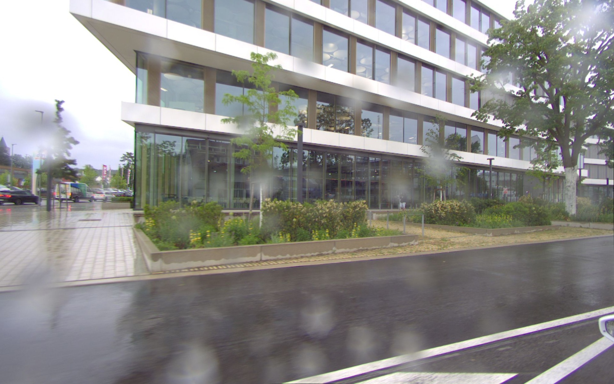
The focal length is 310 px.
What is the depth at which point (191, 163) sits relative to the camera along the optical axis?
54861 mm

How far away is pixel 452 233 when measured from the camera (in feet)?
38.8

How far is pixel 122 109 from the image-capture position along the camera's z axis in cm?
1829

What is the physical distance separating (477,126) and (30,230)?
1638 inches

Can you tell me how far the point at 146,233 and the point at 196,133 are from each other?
1302 centimetres

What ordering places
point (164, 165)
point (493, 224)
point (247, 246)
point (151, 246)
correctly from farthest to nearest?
1. point (164, 165)
2. point (493, 224)
3. point (151, 246)
4. point (247, 246)

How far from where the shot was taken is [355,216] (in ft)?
35.7

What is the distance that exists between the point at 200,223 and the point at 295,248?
2992 mm

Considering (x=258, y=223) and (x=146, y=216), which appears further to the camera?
(x=258, y=223)

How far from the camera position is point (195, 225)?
9.14m

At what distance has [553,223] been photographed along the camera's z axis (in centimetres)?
1501

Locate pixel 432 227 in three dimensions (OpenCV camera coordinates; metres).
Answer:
(5.24, 1.35, 13.39)

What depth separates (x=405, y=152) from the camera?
3073cm

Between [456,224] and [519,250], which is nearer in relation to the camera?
[456,224]

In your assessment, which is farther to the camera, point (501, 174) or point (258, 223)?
point (501, 174)

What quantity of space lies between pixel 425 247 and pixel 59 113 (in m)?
26.7

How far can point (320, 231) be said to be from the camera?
8922mm

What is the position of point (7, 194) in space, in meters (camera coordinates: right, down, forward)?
(-29.72, 0.04, 30.96)

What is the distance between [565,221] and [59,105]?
33.2 m

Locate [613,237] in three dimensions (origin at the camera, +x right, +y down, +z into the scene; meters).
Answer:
(15.07, 2.07, 15.60)

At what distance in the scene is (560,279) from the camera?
19410 millimetres

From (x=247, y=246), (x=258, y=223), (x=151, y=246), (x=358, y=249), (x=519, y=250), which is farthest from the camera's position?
(x=519, y=250)

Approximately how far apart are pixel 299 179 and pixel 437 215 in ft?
22.5
